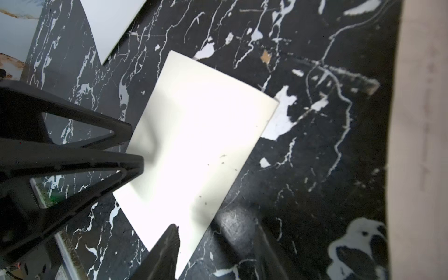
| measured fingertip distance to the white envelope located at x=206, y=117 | 73 mm |
